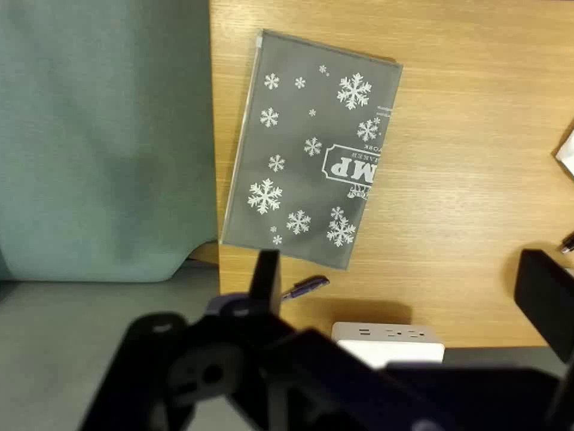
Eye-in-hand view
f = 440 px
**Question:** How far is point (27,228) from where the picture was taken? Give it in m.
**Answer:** The depth is 0.903 metres.

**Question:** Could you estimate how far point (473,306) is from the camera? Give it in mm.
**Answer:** The camera is 629 millimetres from point (473,306).

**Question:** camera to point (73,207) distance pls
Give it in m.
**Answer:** Looks like 0.887 metres.

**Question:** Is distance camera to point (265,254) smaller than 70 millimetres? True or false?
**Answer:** False.

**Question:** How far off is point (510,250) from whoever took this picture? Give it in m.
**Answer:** About 0.597 metres from the camera.

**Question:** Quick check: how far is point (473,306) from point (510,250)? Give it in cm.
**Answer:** About 9.9 centimetres apart.

